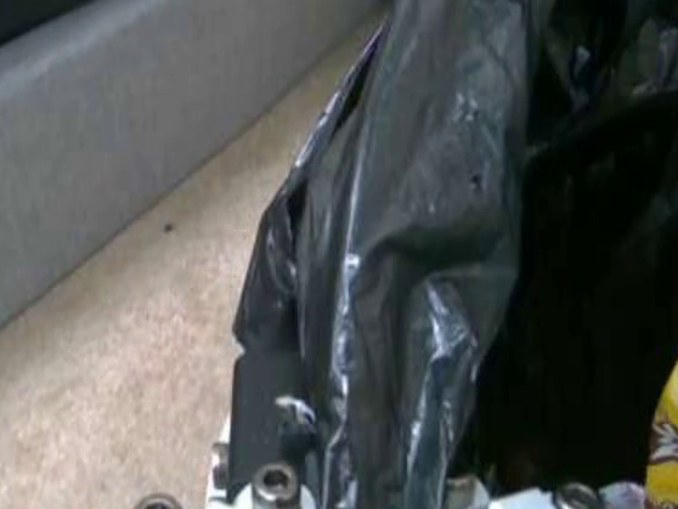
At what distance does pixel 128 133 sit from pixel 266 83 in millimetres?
196

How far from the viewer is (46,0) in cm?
45.4

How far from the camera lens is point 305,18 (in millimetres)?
709

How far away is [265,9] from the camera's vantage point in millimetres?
645

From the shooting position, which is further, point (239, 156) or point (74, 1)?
point (239, 156)

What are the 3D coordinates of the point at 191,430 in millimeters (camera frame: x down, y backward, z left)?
(106, -455, 118)

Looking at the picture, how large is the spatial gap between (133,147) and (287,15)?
221 mm

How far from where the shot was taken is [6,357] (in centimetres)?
46.8

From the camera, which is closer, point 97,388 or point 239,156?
point 97,388

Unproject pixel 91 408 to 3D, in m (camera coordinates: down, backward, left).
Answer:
(0.092, -0.443, 0.197)

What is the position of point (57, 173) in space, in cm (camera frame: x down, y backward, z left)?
(-5.6, -50.2, 25.2)

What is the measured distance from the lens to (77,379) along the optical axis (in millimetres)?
464

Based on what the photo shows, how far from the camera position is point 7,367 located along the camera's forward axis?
461 mm

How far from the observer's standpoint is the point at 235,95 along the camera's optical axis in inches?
25.96

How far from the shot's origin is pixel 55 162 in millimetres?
496

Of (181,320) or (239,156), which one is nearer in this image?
(181,320)

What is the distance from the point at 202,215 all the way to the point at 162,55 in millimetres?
128

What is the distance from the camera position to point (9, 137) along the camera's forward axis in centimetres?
45.3

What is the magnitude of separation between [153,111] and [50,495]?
29.7 centimetres

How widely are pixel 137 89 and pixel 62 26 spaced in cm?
8.8

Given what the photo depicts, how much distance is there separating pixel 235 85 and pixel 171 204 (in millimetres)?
123
